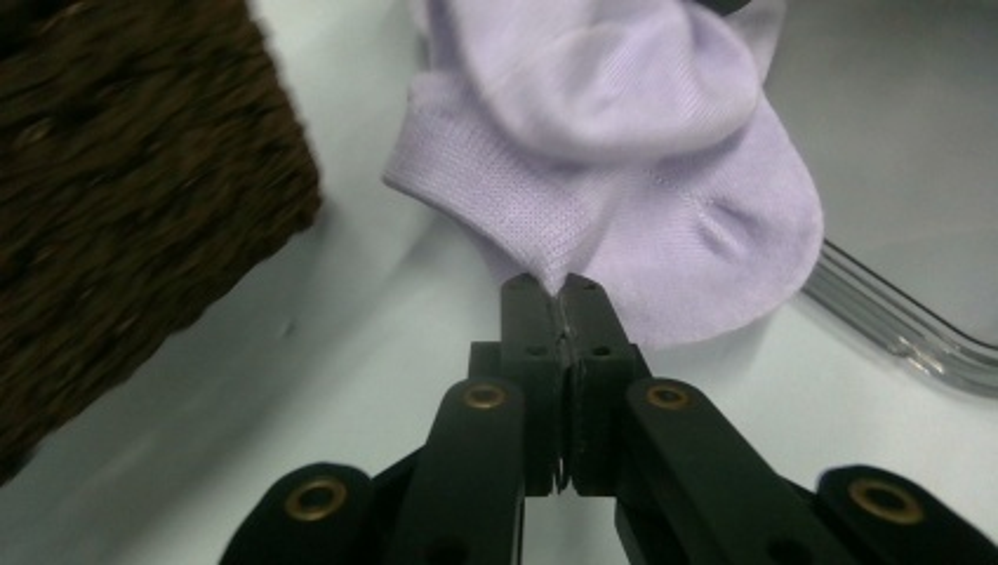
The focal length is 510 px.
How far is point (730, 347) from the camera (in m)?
0.12
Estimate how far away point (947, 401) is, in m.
0.12
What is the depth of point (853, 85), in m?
0.16
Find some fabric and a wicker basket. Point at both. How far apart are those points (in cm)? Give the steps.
Fabric: pixel (594, 142), depth ≈ 9.8 cm
Wicker basket: pixel (161, 180), depth ≈ 8.2 cm
Gap in the image plane ≈ 7.4 cm
Depth gap = 9.8 − 8.2 = 1.6 cm
Total distance = √(gap in the image plane² + depth gap²) = √(7.4² + 1.6²) = 7.6 cm
